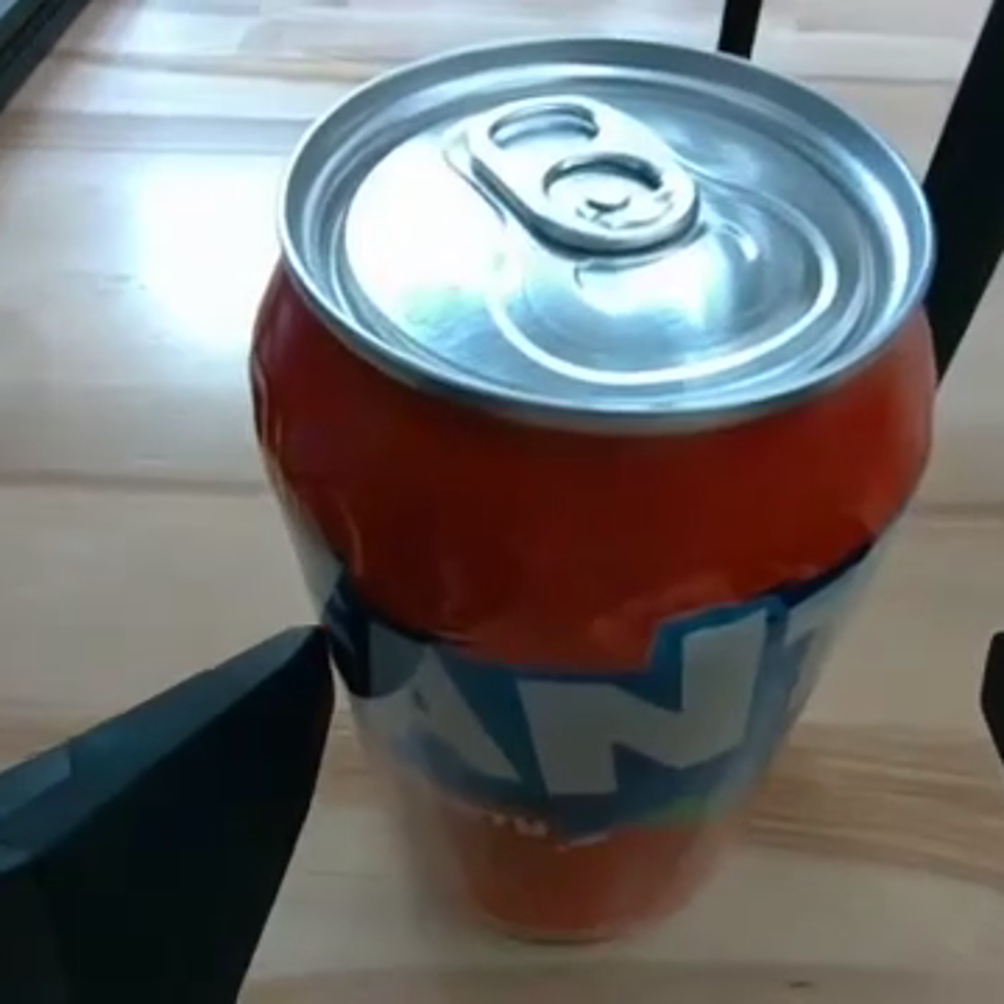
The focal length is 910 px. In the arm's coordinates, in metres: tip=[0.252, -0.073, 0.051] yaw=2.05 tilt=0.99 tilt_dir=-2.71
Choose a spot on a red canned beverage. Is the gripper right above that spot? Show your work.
Red canned beverage: pixel (592, 366)
Going straight down, the gripper lands at: (662, 668)
Offset right in the picture ≈ -0.012 m
Offset up in the picture ≈ 0.004 m
Picture right, in the arm's axes = (cos(yaw), sin(yaw)) = (cos(2.05), sin(2.05)) = (-0.461, 0.887)
Picture up, in the arm's axes = (-sin(yaw), cos(yaw)) = (-0.887, -0.461)
Move = offset right * picture right + offset up * picture up = -0.012 * (-0.461, 0.887) + 0.004 * (-0.887, -0.461) = (0.002, -0.012) m
Target = tip + move = (0.252, -0.073) + (0.002, -0.012) = (0.254, -0.085) m
Distance to move = sqrt(0.002^2 + (-0.012)^2) = 0.012 m
Lined up (within 0.02 m)? 0.012 < 0.02, so yes
